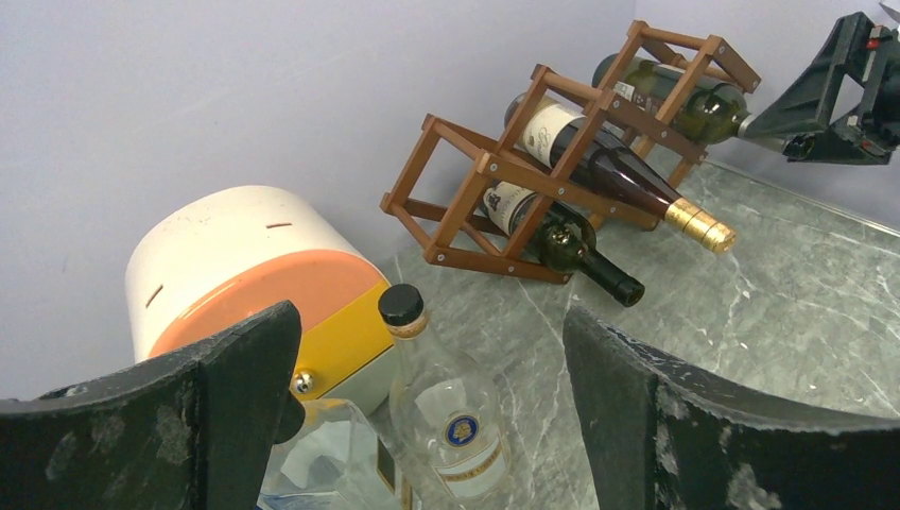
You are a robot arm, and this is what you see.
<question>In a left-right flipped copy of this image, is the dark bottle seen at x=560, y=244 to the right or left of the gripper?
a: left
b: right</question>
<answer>a</answer>
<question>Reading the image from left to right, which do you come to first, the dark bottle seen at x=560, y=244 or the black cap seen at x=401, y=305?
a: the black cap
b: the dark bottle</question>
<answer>a</answer>
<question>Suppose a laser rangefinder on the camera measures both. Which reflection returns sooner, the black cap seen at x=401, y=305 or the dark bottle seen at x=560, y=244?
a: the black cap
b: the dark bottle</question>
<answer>a</answer>
